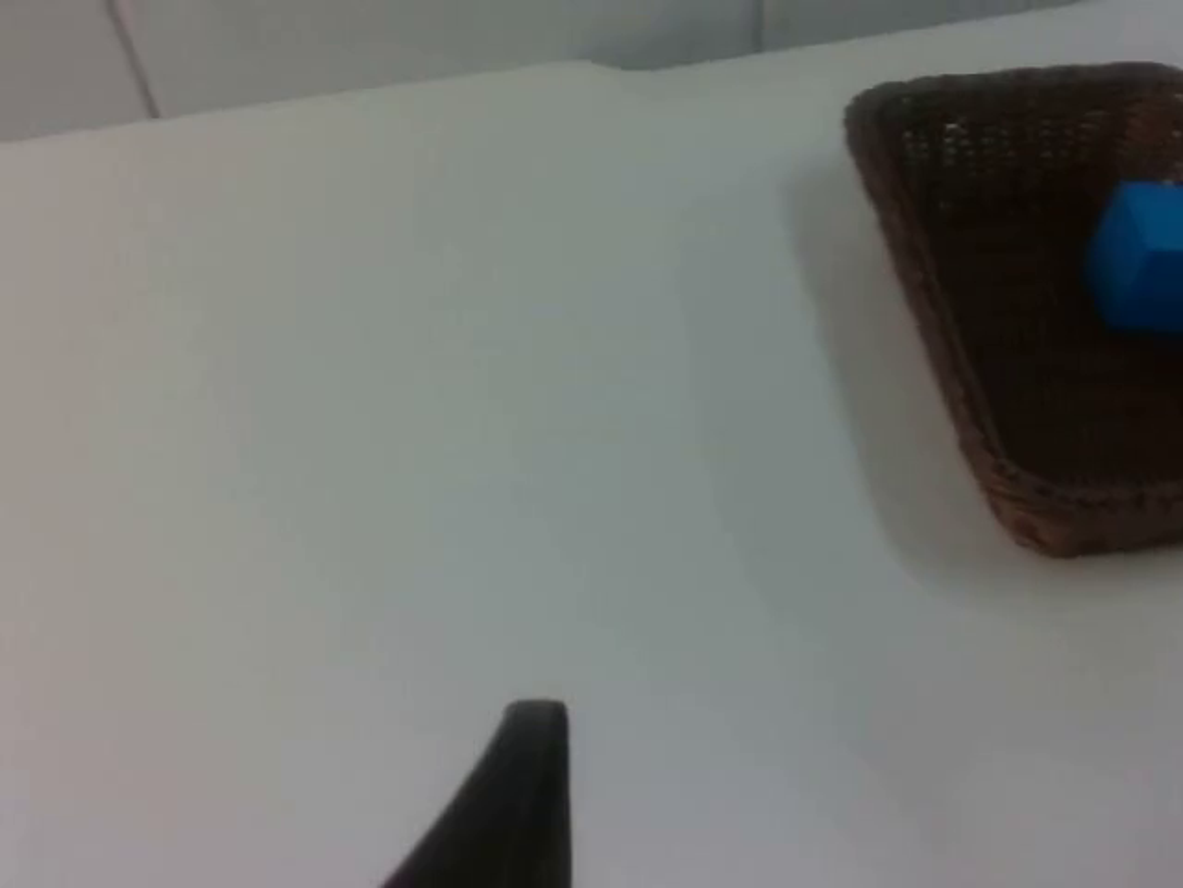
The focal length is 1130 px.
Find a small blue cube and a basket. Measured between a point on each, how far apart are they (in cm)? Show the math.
Small blue cube: at (1135, 250), depth: about 52.2 cm
Basket: at (991, 171), depth: about 61.9 cm
Difference across the image: about 6.9 cm
Depth difference = 61.9 - 52.2 = 9.7 cm
Distance = sqrt(difference across the image^2 + depth difference^2) = sqrt(6.9^2 + 9.7^2) = 11.9 cm
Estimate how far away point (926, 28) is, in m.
0.802
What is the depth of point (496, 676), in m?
0.449
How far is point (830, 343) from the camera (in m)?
0.572
